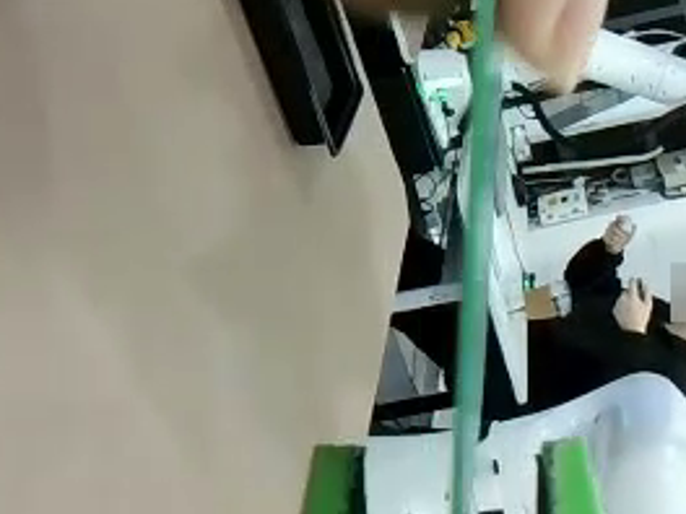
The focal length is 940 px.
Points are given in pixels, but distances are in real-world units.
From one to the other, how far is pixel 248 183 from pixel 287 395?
0.14m

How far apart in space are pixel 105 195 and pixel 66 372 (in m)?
0.09

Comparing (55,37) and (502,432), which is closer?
(55,37)

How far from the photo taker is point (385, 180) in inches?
36.52

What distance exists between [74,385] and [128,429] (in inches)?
1.71

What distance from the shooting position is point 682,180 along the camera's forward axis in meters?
4.94

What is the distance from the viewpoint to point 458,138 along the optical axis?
199.0 centimetres

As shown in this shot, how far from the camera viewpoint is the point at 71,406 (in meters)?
0.37

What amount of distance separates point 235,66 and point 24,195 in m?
0.27

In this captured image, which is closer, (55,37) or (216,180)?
(55,37)

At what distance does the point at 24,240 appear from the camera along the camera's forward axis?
1.187 feet

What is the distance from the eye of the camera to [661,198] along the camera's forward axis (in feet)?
16.35

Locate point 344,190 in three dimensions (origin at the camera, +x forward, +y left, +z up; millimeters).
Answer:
(783, 0, 55)

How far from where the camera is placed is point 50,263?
0.38 meters

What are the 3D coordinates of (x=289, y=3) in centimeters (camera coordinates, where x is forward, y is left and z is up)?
(70.0, 4.3, 19.2)

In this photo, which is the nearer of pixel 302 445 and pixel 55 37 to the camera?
pixel 55 37

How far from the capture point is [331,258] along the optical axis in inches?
28.42

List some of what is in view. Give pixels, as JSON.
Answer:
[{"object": "PCB", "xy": [479, 255]}]
